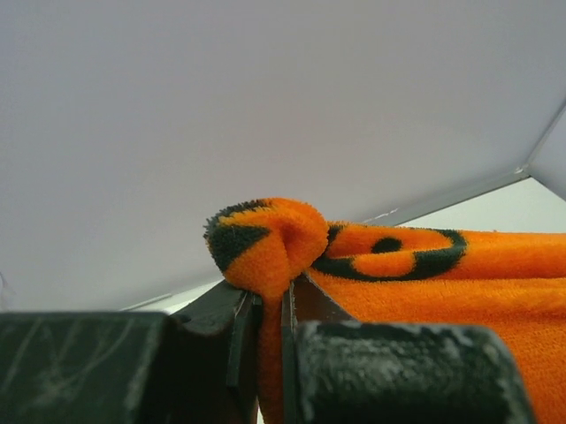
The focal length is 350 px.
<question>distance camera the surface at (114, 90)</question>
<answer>Approximately 0.365 metres</answer>
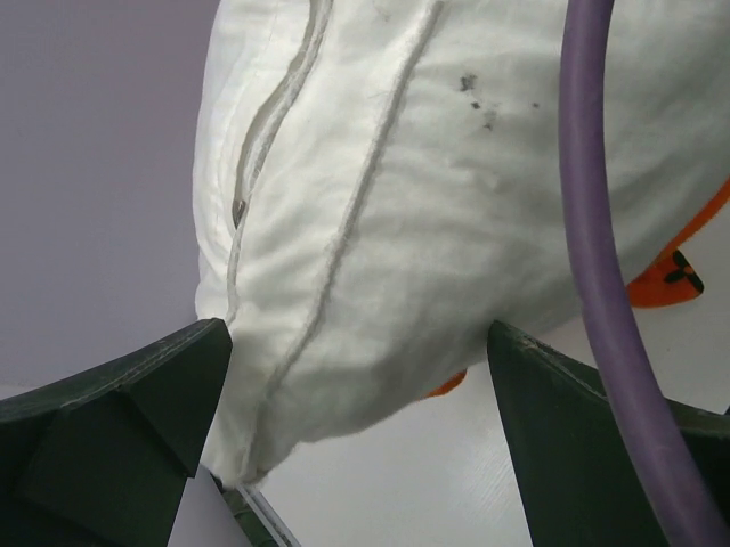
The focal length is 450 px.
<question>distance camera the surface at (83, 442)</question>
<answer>Approximately 0.078 metres</answer>
